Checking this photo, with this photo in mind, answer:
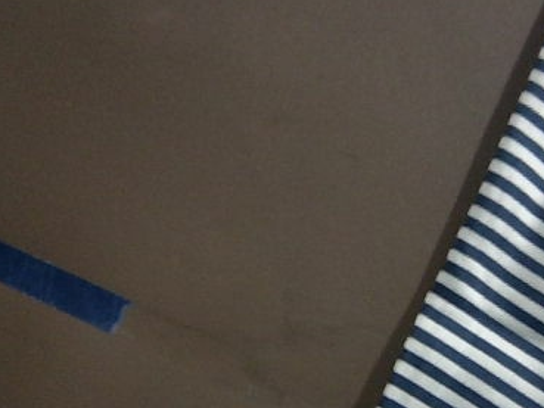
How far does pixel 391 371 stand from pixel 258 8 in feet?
0.36

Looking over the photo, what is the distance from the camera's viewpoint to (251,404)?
18.8 cm

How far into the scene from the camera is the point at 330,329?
7.38 inches

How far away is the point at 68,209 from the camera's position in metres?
0.20

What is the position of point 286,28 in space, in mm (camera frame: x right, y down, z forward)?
(4, -49, 196)

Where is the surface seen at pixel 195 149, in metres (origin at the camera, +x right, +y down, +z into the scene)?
(-0.021, -0.015, 0.196)

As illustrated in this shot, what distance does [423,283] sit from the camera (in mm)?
186

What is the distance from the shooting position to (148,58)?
20.0 cm

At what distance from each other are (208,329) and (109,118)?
0.216 feet

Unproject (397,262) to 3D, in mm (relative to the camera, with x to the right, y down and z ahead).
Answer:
(35, 16, 187)

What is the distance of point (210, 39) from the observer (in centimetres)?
19.8

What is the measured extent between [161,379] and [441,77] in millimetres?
115

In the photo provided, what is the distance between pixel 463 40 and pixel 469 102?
0.02 metres

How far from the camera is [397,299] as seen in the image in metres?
0.19

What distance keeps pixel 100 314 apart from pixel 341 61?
98 millimetres

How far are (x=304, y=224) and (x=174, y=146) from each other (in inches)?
1.68

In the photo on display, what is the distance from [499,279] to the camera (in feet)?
0.60

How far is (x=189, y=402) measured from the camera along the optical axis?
18.9cm
